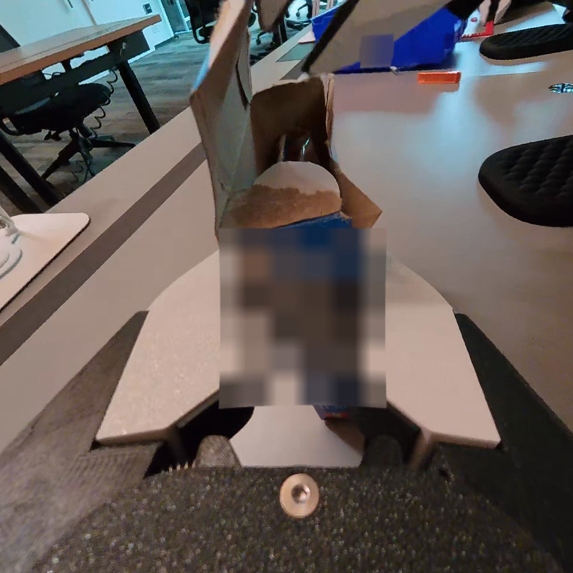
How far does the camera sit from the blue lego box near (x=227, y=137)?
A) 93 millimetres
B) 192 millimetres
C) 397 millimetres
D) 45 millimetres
A
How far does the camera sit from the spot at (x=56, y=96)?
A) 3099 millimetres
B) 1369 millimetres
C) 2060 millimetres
C
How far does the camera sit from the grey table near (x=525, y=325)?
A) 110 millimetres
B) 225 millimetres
B
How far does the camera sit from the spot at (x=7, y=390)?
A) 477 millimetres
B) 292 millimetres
B
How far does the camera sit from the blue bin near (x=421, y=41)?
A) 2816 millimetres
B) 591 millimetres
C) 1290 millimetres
B
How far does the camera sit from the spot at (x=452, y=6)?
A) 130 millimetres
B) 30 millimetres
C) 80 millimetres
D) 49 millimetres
A
